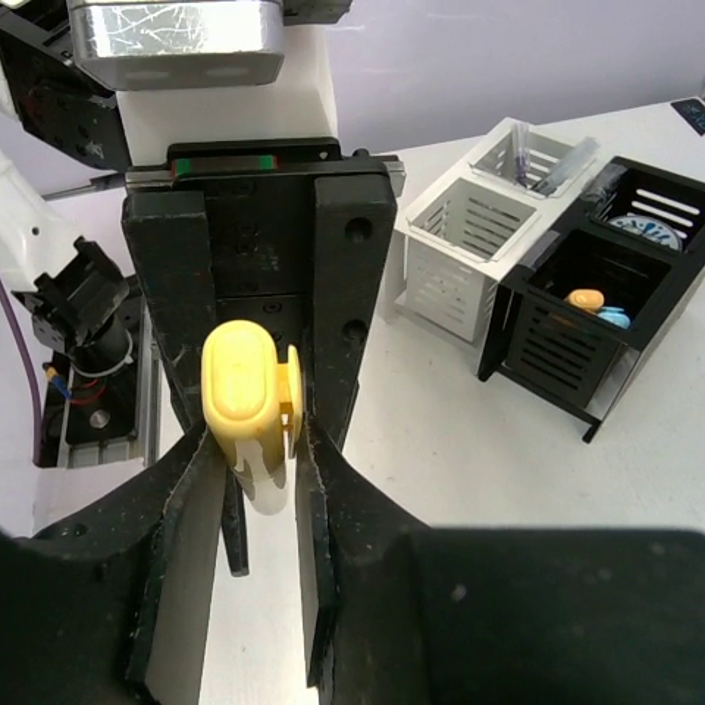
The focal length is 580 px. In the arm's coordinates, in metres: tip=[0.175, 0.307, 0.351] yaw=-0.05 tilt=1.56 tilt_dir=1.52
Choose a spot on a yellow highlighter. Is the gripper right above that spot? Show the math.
Yellow highlighter: at (251, 395)
Going straight down, the gripper lands at: (334, 674)
Error right in the image: about 0.006 m (measured in the arm's xy plane; from this camera angle, the point appears left of the landing spot)
Error up in the image: about -0.021 m (measured in the arm's xy plane; from this camera angle, the point appears above the landing spot)
Image right, in the arm's axes = (cos(yaw), sin(yaw)) = (cos(-0.05), sin(-0.05)) = (0.999, -0.050)
Image up, in the arm's axes = (-sin(yaw), cos(yaw)) = (0.050, 0.999)
Move = error right * image right + error up * image up = 0.006 * (0.999, -0.050) + (-0.021) * (0.050, 0.999) = (0.005, -0.021) m
Goal = tip + move = (0.175, 0.307) + (0.005, -0.021) = (0.180, 0.286) m
Length of the move = sqrt(0.005^2 + (-0.021)^2) = 0.022 m
Lined up (within 0.02 m)? 0.022 >= 0.02, so no
